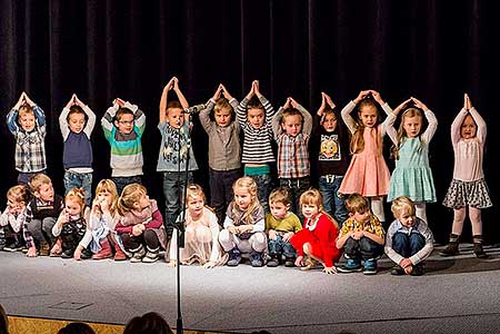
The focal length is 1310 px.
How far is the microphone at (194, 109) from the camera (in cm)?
645.4
